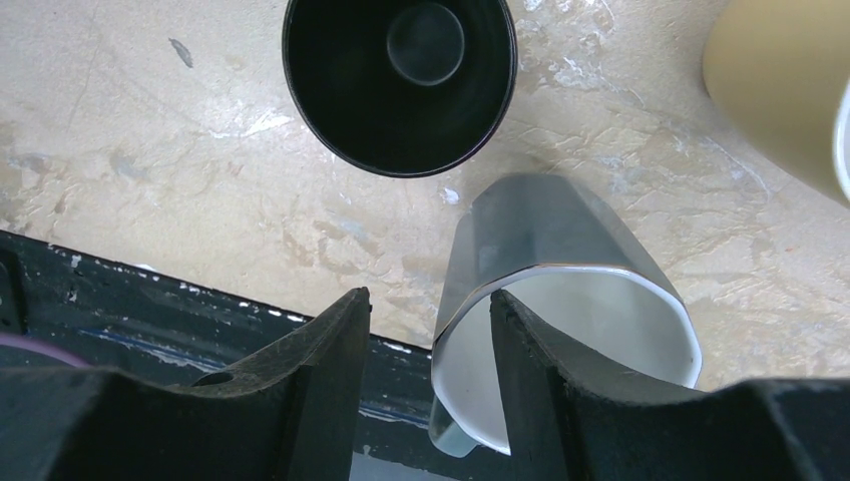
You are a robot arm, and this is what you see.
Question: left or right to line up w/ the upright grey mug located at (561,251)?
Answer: right

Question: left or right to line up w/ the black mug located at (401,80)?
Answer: left

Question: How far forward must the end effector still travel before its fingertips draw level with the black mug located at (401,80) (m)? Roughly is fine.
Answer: around 0.11 metres

